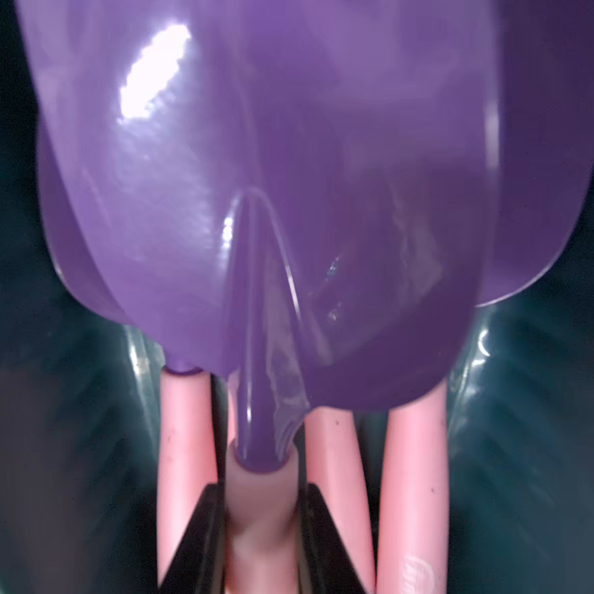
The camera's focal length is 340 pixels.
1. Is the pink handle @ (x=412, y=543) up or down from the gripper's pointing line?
Down.
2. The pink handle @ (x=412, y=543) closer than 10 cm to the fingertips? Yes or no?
Yes.
